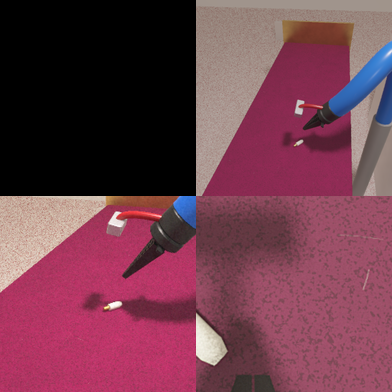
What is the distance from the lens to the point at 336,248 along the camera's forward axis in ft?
0.644

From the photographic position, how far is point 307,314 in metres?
0.188

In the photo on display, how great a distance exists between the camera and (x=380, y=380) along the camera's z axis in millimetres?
193

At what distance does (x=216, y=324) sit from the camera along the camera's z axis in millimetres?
176
